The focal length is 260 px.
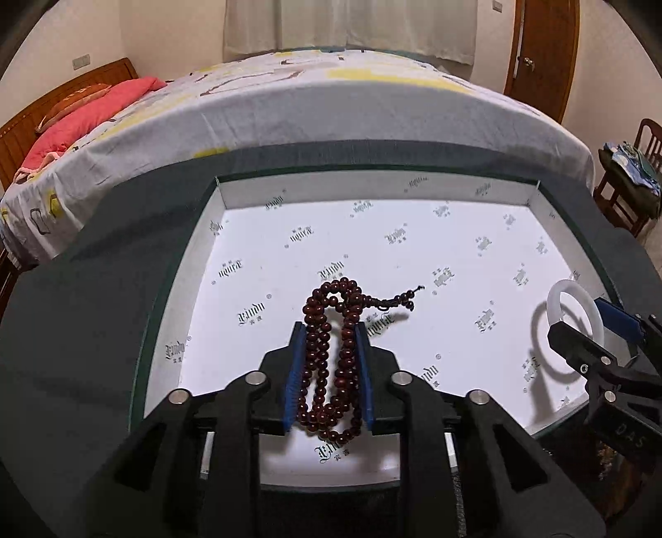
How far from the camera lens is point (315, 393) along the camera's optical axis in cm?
11.1

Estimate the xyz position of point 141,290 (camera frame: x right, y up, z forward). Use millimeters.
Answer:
(-152, -19, 162)

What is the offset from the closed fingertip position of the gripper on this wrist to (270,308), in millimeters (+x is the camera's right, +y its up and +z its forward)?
(-37, 10, 21)

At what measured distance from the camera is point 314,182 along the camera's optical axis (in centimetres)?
20.3

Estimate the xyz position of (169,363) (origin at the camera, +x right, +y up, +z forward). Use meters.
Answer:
(-0.091, -0.054, 0.115)

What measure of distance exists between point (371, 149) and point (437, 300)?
237 millimetres

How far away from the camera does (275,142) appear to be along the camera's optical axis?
34.5 cm

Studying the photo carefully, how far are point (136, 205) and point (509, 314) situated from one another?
1.355 ft

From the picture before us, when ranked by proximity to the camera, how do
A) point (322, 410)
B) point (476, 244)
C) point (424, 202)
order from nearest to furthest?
point (322, 410), point (476, 244), point (424, 202)

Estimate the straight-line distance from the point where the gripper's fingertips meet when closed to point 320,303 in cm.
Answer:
1.7

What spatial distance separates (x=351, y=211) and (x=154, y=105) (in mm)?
655

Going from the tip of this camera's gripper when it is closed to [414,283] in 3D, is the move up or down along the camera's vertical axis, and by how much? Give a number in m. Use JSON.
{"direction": "up", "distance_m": 0.024}

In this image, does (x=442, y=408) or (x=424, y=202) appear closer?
(x=442, y=408)

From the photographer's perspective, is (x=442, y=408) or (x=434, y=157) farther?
(x=434, y=157)

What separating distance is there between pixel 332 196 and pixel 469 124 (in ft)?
0.979

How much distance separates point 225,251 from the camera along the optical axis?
0.183 m

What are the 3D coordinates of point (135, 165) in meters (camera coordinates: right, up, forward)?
(-0.365, 0.191, 0.344)

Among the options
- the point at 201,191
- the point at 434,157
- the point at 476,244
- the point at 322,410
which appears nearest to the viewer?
the point at 322,410

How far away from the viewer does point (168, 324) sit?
0.122m

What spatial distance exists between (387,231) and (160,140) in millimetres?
416

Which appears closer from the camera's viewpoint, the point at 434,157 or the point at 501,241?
the point at 501,241

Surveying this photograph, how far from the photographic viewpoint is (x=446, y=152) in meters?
0.312

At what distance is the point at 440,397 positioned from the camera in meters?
0.065

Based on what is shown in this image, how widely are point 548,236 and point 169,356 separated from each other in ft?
1.092

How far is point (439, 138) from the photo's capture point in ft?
1.102

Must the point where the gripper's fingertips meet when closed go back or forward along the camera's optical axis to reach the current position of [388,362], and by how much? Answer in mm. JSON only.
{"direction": "back", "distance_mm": 43}

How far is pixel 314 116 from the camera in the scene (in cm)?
32.7
